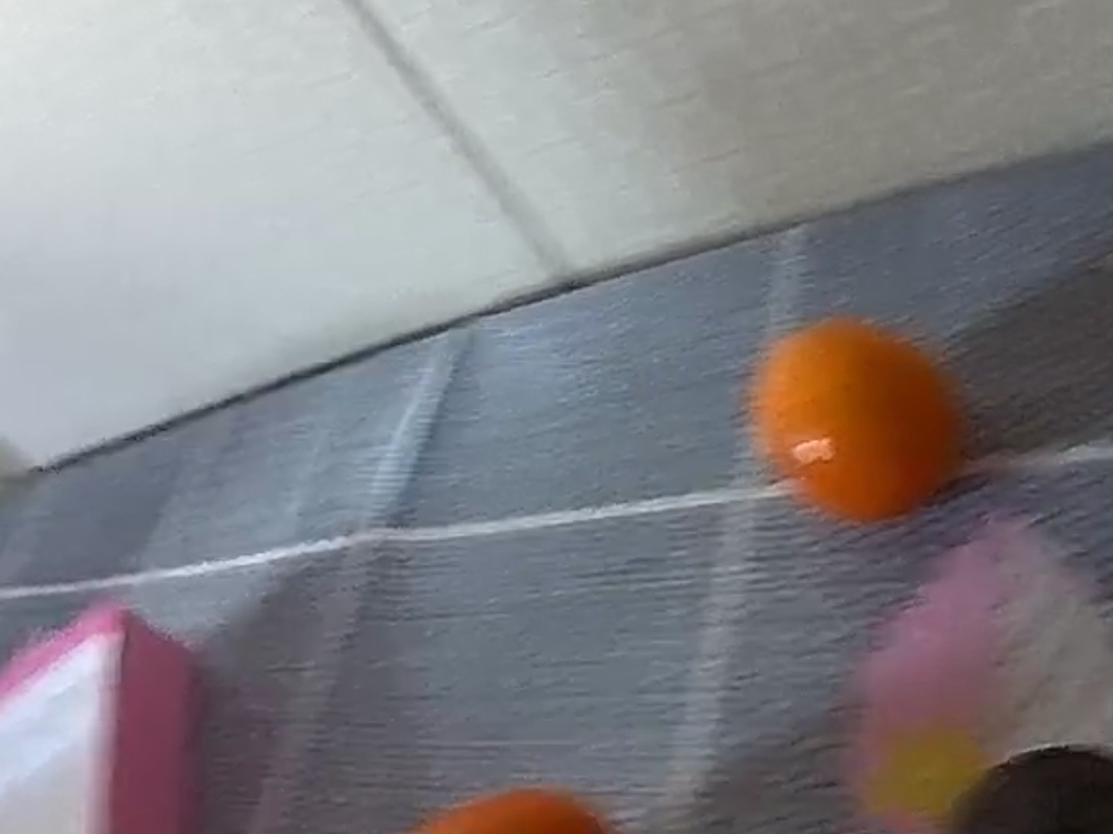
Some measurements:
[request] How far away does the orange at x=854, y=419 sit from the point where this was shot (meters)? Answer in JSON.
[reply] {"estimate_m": 0.200}
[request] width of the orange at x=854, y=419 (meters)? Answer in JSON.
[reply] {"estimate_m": 0.038}
